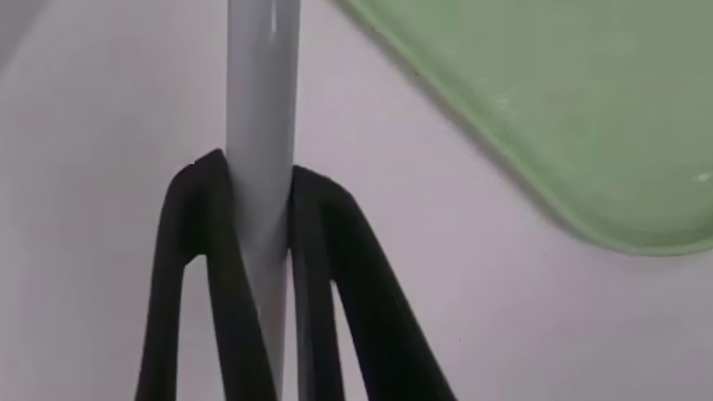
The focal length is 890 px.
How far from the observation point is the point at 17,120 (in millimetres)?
351

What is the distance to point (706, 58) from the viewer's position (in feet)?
0.91

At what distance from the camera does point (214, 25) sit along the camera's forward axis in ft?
1.05

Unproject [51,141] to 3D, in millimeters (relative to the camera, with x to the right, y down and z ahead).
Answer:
(-124, -24, 348)

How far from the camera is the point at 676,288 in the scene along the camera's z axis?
0.953ft

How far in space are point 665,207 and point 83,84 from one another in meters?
0.21

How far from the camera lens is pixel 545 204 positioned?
0.977ft

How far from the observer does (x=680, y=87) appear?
0.28 m

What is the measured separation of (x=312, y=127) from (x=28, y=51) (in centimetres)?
12.5

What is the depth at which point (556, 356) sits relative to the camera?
30.3 centimetres

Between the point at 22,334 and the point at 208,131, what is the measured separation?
129mm

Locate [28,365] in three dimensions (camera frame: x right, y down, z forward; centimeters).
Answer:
(-14.3, 7.2, 36.8)

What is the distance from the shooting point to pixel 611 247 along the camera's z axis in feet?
0.96

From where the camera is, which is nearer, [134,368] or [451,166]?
[451,166]

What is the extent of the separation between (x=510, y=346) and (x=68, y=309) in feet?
0.58

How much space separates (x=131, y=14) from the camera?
12.96 inches

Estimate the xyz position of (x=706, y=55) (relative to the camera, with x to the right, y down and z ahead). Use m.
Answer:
(0.098, -0.041, 0.277)

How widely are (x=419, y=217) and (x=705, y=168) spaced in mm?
86

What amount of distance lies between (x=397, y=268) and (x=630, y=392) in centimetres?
8.2

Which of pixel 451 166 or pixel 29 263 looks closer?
pixel 451 166
